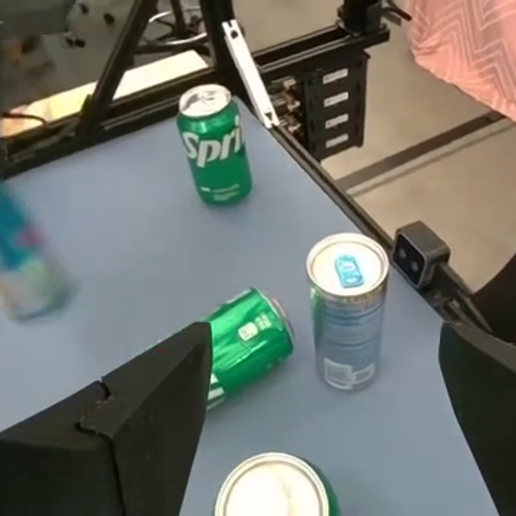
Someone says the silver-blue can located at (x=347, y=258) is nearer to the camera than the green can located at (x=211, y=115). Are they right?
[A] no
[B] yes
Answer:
[B]
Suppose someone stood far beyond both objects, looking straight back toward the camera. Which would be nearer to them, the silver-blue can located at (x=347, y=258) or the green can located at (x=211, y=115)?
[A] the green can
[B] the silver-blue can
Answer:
[A]
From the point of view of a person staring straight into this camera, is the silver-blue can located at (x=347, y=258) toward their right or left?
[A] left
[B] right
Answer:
[A]
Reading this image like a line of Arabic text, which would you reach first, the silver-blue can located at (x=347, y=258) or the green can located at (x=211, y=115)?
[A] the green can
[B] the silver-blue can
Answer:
[B]
